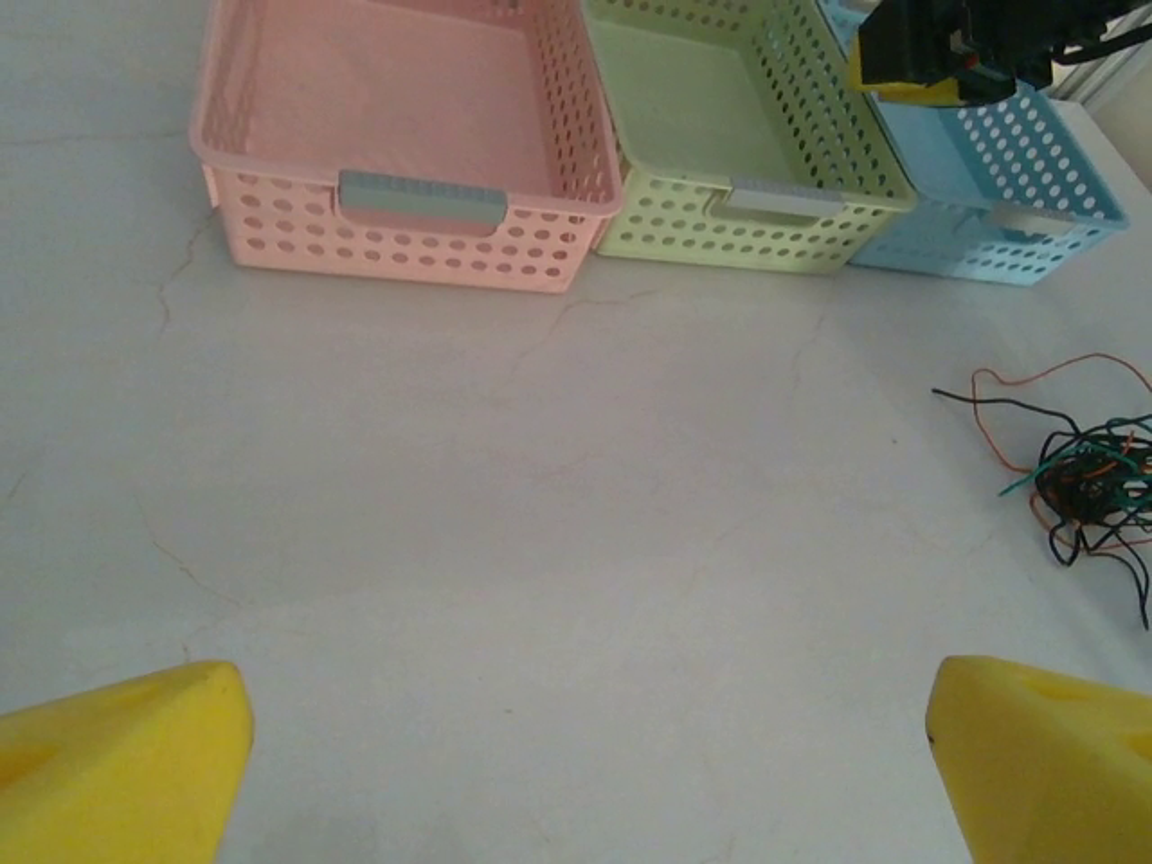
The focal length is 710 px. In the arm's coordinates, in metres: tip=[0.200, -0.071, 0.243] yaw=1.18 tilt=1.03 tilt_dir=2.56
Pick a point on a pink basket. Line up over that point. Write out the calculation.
Pink basket: at (389, 139)
Going straight down, the gripper lands at: (421, 806)
Gap right in the image ≈ -0.065 m
Gap up in the image ≈ 0.380 m
Image right, in the arm's axes = (cos(yaw), sin(yaw)) = (cos(1.18), sin(1.18)) = (0.381, 0.925)
Image up, in the arm's axes = (-sin(yaw), cos(yaw)) = (-0.925, 0.381)
Move = gap right × image right + gap up × image up = -0.065 × (0.381, 0.925) + 0.380 × (-0.925, 0.381) = (-0.376, 0.085) m
Goal = tip + move = (0.200, -0.071) + (-0.376, 0.085) = (-0.176, 0.014) m
Length of the move = √((-0.376)² + 0.085²) = 0.385 m
Lined up to begin with (within 0.02 m)? 0.385 ≥ 0.02, so no
